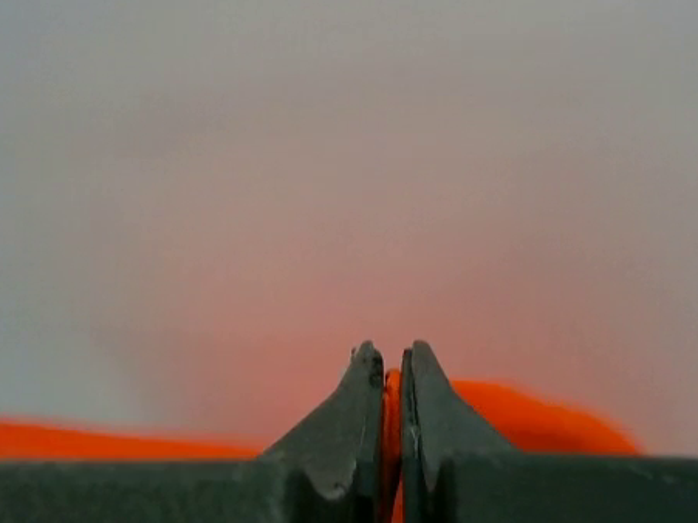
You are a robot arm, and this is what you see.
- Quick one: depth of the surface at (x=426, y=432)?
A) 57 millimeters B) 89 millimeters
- B) 89 millimeters
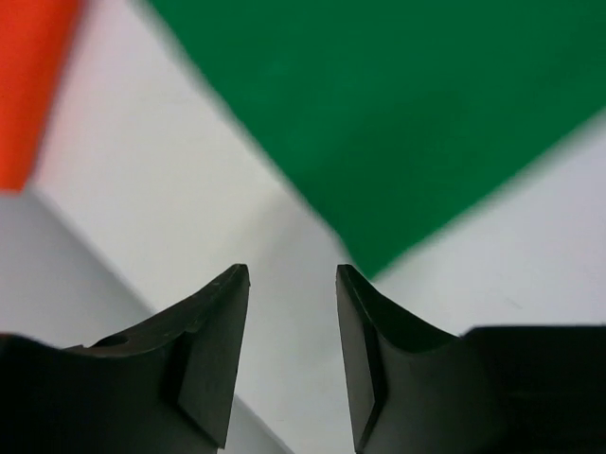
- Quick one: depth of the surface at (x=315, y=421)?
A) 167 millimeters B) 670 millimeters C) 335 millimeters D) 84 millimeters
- C) 335 millimeters
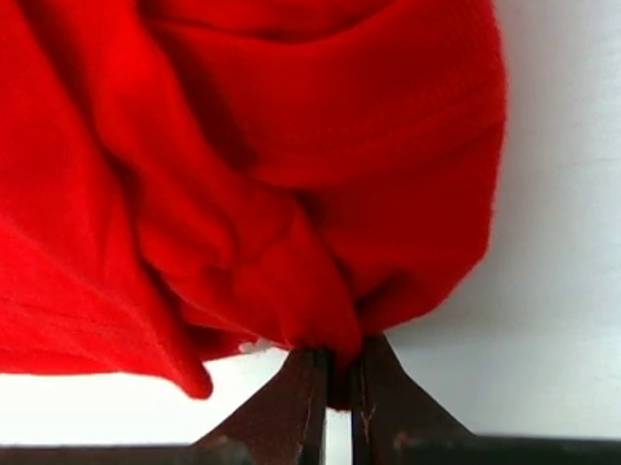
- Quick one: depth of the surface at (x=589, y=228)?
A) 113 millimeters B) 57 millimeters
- A) 113 millimeters
